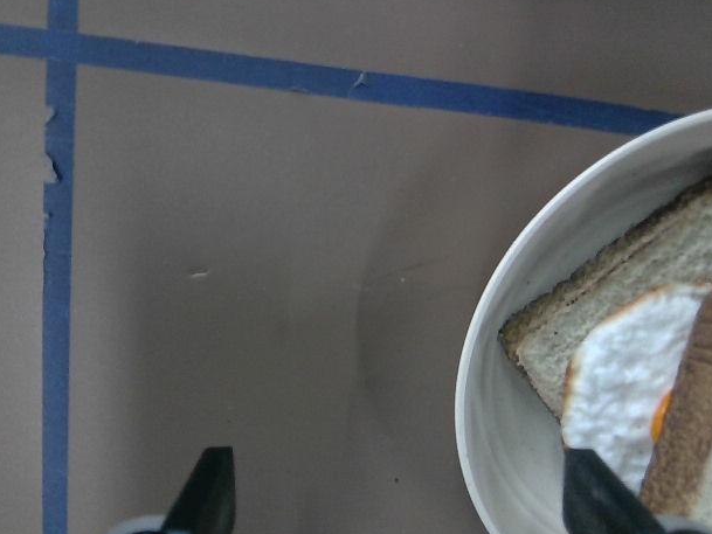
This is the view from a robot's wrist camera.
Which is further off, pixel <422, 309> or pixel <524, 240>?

pixel <422, 309>

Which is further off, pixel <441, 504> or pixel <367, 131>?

pixel <441, 504>

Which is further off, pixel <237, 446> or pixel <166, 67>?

pixel <237, 446>

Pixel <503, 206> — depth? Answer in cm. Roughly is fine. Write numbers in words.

twenty centimetres

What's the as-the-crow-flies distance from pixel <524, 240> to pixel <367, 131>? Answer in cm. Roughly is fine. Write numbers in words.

seven centimetres

